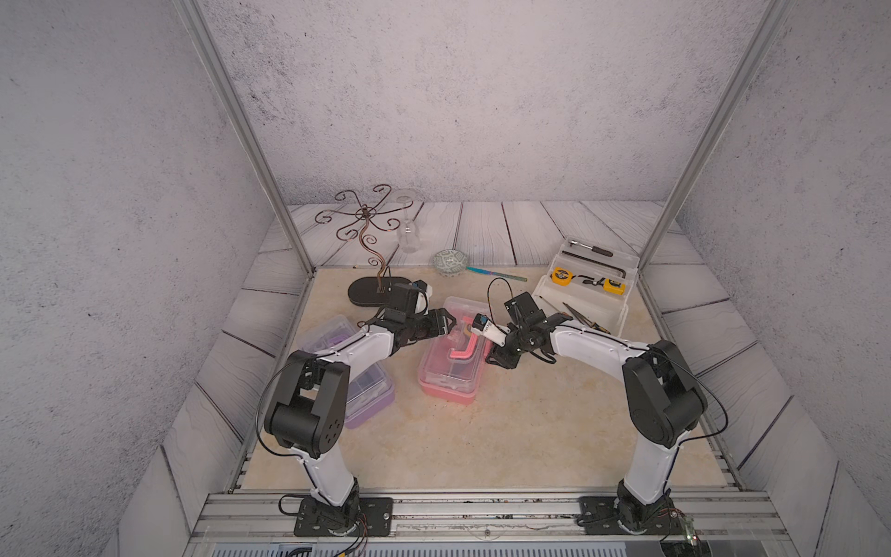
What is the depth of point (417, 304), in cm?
78.3
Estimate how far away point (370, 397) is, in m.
0.833
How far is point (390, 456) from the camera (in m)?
0.835
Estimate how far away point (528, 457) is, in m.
0.830
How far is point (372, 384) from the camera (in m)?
0.817
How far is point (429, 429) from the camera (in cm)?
87.3
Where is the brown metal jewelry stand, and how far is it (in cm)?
(378, 289), 114.4 cm
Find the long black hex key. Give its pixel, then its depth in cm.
(623, 272), 106.0 cm
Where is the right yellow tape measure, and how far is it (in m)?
(620, 290), 1.035 m
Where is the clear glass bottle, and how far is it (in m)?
(409, 235), 1.064 m
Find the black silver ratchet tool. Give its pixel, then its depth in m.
(571, 242), 1.140 m
